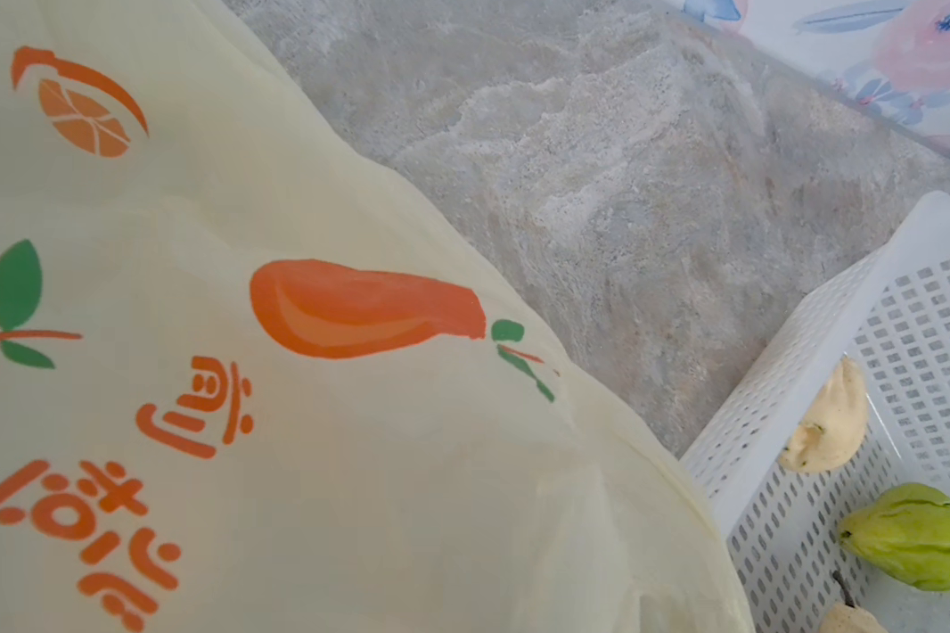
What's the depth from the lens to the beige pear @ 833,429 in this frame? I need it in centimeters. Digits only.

35.7

